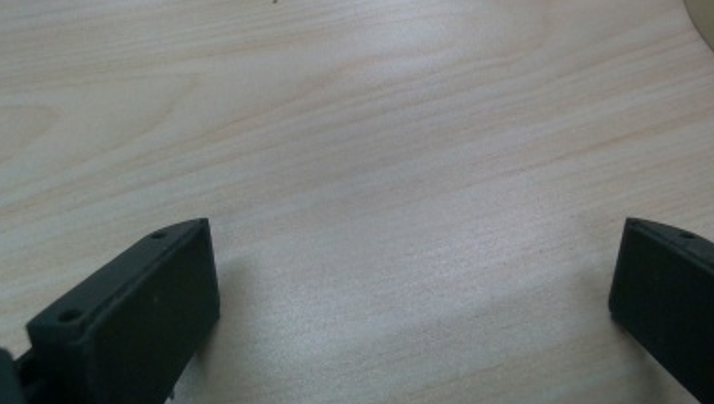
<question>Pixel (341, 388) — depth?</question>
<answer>10.2 centimetres</answer>
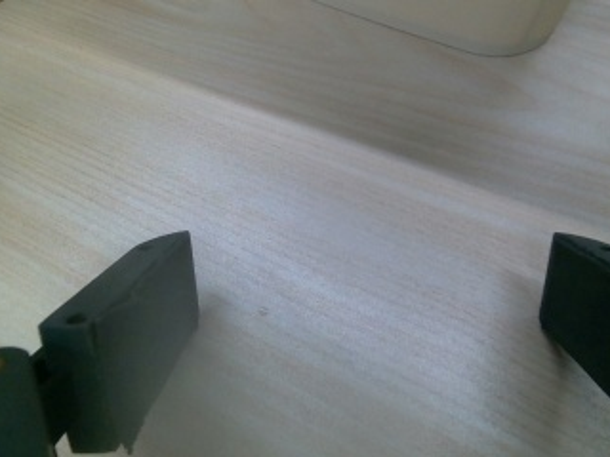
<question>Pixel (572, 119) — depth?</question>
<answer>14.1 centimetres</answer>
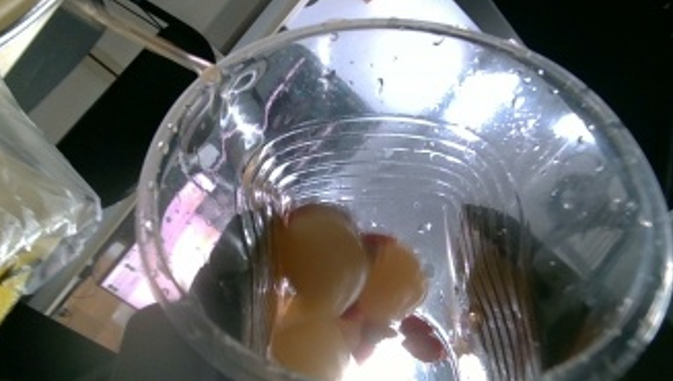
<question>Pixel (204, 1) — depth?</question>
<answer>146.2 centimetres</answer>
